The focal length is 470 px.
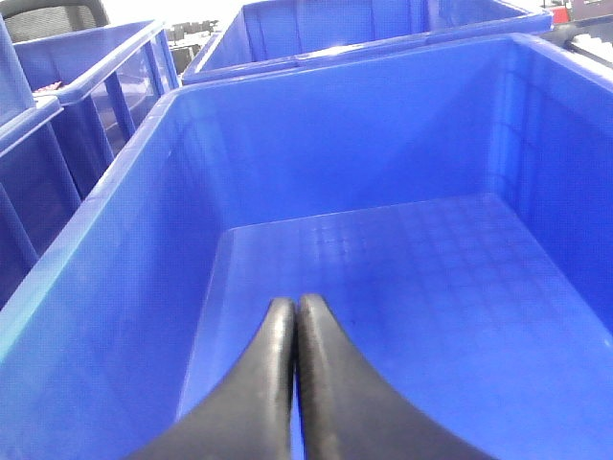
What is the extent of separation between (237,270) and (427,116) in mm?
237

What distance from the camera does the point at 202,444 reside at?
67 millimetres

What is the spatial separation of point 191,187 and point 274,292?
12.4 centimetres

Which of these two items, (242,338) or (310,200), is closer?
(242,338)

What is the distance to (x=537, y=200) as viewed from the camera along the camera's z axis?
411mm

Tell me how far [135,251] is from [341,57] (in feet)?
0.88

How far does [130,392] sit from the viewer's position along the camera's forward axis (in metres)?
0.28

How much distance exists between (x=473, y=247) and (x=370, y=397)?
1.280 ft

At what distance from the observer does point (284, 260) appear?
0.47 meters

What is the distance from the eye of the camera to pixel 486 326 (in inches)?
14.03

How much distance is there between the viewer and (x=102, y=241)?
27.6 centimetres

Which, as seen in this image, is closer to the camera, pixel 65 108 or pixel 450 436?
pixel 450 436

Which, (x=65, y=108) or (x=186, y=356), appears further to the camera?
(x=65, y=108)

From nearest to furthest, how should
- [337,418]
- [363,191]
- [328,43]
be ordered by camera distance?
[337,418]
[363,191]
[328,43]

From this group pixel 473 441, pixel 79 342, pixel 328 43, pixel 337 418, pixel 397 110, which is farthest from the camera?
pixel 328 43

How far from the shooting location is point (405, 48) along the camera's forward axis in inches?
17.62

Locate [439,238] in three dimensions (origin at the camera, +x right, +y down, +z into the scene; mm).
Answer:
(137, 28, 456)

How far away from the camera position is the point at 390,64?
43.3cm

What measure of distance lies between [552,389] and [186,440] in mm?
306

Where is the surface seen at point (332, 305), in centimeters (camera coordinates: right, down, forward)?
(3.1, 8.2, 40.2)

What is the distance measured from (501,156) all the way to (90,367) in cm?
40.0

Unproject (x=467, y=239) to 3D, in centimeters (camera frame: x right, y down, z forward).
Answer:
(16.2, 2.9, 44.7)

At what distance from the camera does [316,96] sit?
0.45 meters
